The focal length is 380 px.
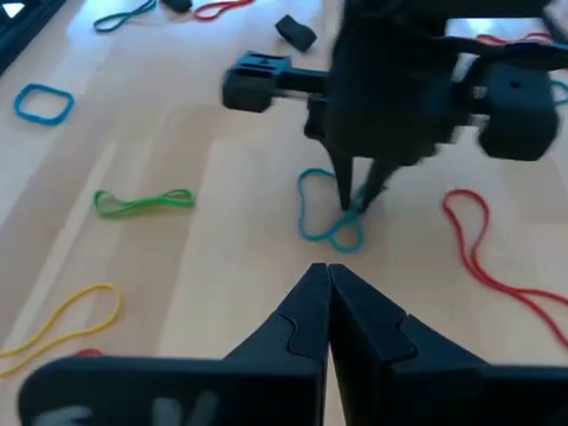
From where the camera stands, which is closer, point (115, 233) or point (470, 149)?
point (115, 233)

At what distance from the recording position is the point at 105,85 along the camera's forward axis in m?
0.38

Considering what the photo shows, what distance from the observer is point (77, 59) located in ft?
1.35

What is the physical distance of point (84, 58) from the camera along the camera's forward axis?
0.41 metres

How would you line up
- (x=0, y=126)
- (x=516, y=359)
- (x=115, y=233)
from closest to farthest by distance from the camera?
(x=516, y=359), (x=115, y=233), (x=0, y=126)

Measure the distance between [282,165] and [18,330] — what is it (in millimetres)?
212

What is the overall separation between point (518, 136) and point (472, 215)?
110mm

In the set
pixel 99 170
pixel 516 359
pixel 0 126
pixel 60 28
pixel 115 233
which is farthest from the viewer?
pixel 60 28

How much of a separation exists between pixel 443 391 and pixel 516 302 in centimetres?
23.5

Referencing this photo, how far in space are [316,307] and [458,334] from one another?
18.4 cm

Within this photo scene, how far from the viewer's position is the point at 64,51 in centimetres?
42.3

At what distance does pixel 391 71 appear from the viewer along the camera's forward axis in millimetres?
179

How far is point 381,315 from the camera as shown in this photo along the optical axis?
7.4cm

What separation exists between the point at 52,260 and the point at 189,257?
0.311 feet

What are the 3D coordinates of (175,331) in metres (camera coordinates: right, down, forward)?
(-0.065, 0.072, 0.229)

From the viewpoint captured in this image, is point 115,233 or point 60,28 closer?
point 115,233

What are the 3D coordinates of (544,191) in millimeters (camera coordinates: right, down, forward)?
(199, -17, 292)

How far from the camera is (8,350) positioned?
0.22 m

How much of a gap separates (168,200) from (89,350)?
11.5cm

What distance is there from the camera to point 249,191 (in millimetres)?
296

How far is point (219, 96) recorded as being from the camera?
36.9cm

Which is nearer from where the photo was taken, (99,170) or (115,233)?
(115,233)

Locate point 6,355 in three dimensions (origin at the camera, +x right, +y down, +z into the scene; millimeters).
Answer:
(-163, 84, 221)
